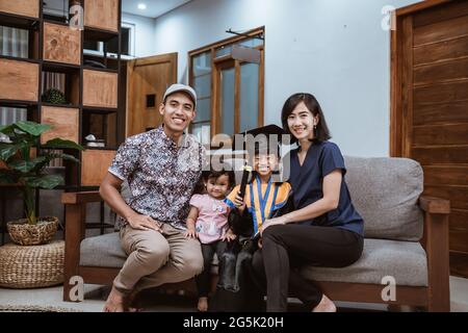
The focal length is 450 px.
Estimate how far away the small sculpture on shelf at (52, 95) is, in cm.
339.6
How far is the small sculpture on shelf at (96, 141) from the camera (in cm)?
369.3
